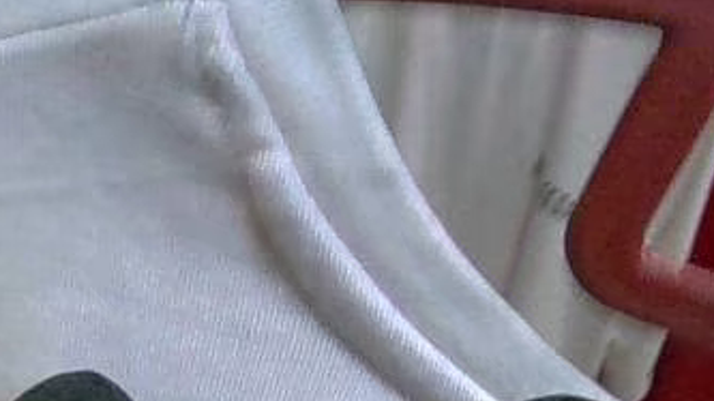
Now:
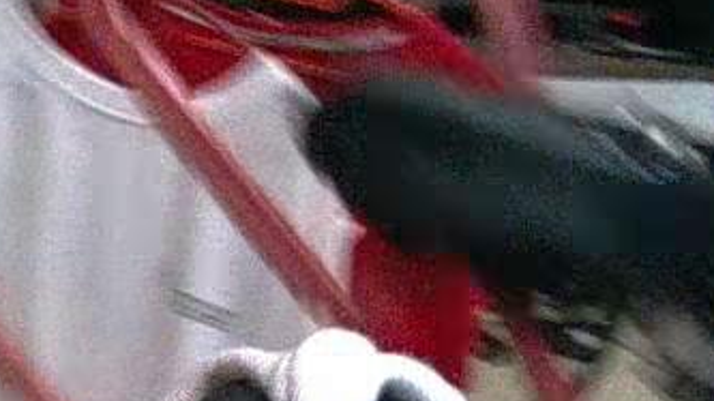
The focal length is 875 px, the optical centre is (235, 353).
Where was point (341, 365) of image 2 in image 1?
moved
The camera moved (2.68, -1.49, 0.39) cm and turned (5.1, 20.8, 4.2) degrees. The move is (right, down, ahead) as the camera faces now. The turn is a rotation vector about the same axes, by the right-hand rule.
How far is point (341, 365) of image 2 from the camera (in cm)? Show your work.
Same point in image 1: it moved, so can't triangulate
Depth by eye ≈ 8.5 cm
